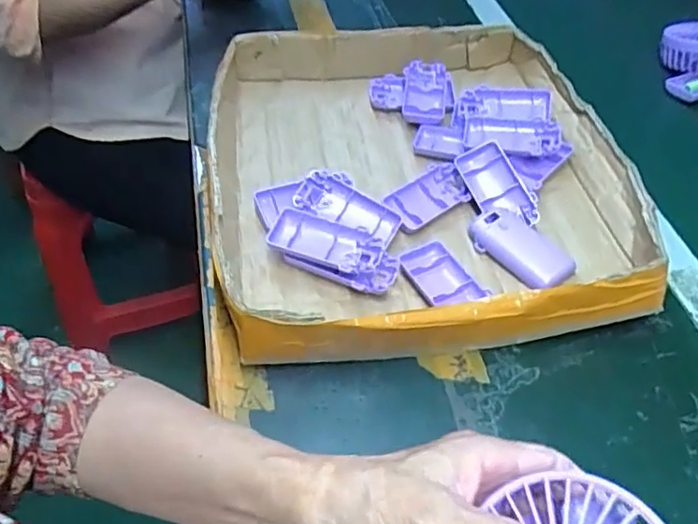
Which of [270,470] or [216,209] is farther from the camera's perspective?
[216,209]

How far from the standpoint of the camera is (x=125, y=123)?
35.58 inches

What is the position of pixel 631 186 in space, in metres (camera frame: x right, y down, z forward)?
(0.258, -0.069, 0.554)

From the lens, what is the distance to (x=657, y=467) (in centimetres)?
42.7

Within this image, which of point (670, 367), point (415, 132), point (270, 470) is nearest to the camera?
point (270, 470)

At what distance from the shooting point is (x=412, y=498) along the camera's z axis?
24.0cm

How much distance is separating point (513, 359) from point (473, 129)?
0.919 ft

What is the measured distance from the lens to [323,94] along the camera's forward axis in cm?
72.9

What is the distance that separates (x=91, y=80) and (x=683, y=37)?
79.9cm

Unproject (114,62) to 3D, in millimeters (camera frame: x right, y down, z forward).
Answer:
(-337, -287, 870)

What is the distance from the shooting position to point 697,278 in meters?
0.536

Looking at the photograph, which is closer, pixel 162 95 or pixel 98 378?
pixel 98 378

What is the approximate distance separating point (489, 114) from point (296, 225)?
28.5 cm

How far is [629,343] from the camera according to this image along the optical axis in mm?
494

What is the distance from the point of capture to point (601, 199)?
1.899ft

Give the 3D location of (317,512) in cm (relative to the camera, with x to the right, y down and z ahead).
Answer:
(-1.3, 10.5, 25.5)

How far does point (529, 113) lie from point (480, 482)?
51.0cm

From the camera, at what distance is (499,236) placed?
0.541 meters

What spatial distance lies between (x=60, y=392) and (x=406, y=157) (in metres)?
0.419

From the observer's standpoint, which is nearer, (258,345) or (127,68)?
(258,345)

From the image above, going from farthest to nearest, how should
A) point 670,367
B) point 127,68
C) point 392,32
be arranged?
point 127,68 → point 392,32 → point 670,367

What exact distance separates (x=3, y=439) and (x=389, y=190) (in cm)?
38.3

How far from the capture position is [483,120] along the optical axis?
66.0cm
